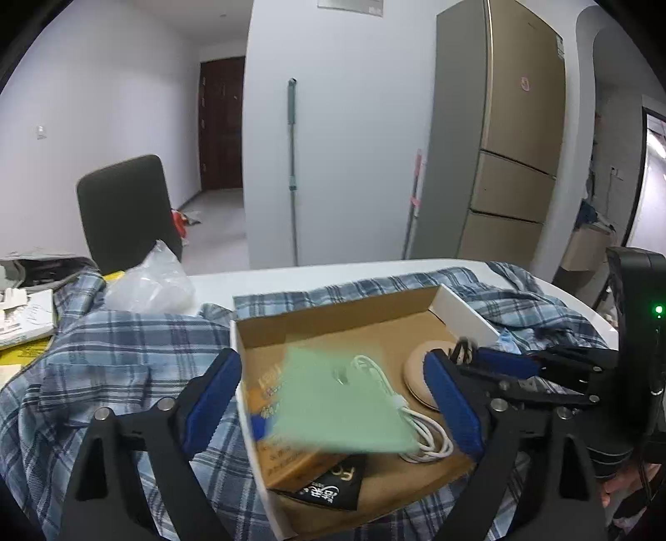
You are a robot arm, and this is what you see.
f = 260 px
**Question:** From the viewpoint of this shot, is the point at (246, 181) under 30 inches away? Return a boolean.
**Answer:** False

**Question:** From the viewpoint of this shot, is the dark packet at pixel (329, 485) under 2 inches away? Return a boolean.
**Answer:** False

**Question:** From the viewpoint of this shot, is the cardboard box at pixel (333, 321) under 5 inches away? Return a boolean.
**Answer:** False

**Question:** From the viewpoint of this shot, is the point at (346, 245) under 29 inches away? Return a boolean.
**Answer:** False

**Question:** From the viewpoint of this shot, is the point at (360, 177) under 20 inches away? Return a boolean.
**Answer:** False

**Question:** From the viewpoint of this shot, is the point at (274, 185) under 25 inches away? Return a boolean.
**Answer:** False

